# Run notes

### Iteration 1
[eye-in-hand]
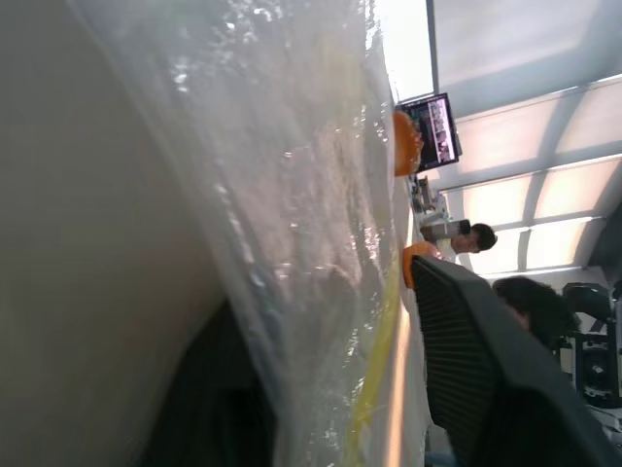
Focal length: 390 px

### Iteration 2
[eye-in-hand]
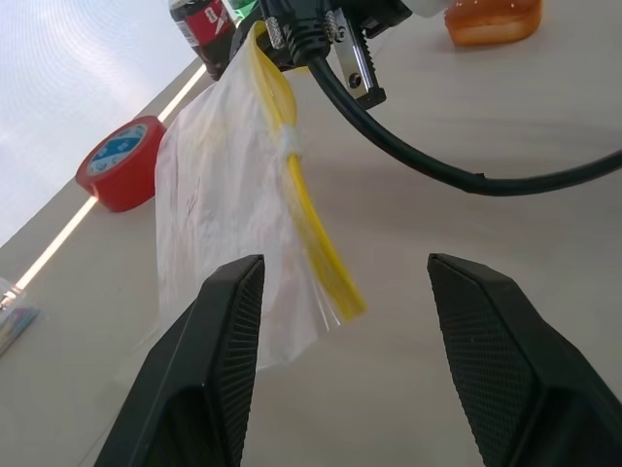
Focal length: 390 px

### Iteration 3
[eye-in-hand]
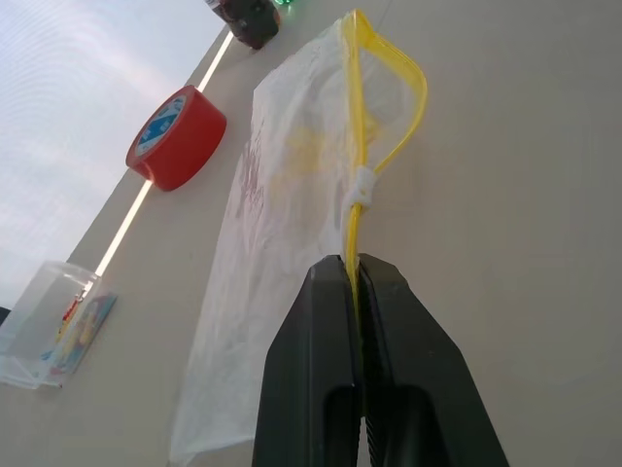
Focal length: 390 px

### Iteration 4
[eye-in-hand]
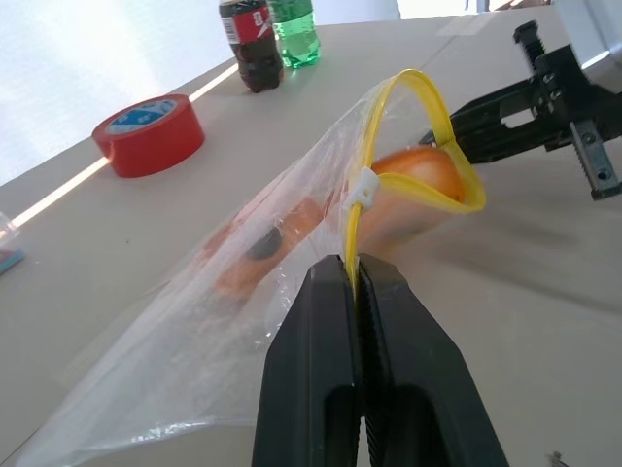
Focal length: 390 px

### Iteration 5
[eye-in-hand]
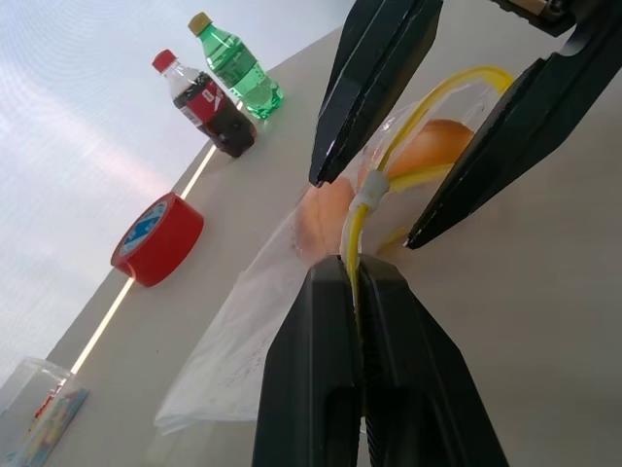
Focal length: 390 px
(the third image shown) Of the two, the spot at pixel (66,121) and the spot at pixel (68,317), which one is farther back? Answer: spot at pixel (66,121)
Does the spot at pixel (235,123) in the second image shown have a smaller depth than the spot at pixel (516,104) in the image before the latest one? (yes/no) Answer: yes
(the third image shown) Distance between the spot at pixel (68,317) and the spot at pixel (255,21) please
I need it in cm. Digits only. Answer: 37
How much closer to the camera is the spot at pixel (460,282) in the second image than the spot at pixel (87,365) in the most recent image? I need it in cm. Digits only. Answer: 30
